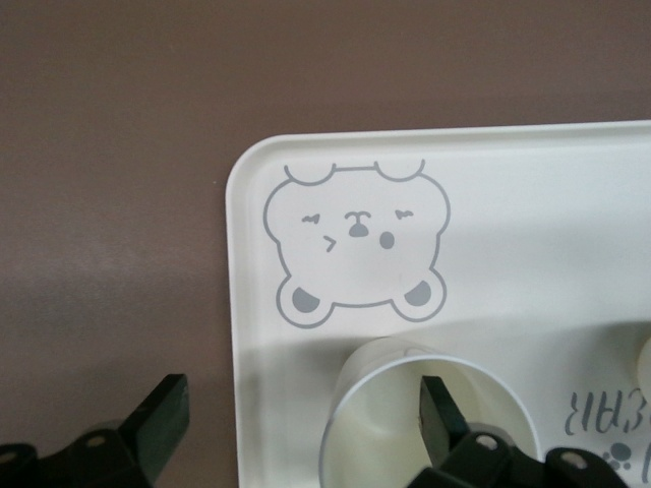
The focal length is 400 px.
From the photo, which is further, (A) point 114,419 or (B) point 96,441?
(A) point 114,419

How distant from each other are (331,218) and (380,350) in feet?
0.248

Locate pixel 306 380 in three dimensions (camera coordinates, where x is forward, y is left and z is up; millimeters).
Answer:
(217, 12, -73)

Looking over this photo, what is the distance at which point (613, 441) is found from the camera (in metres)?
0.219

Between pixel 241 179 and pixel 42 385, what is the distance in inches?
6.28

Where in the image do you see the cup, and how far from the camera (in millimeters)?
[391,406], 217 millimeters

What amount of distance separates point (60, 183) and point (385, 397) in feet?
0.715

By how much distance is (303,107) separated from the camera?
0.225m

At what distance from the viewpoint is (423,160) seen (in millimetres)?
222

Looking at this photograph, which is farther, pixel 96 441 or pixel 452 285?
pixel 452 285

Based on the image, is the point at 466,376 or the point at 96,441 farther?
the point at 466,376

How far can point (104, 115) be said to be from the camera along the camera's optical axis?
223mm

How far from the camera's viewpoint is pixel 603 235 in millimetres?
223

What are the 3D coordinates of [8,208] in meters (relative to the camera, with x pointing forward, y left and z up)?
(0.220, 0.180, 0.022)

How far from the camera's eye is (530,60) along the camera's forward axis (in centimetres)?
22.7

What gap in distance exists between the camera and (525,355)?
0.220 m

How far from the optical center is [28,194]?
0.723ft

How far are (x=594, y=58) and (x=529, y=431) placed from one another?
0.693 ft
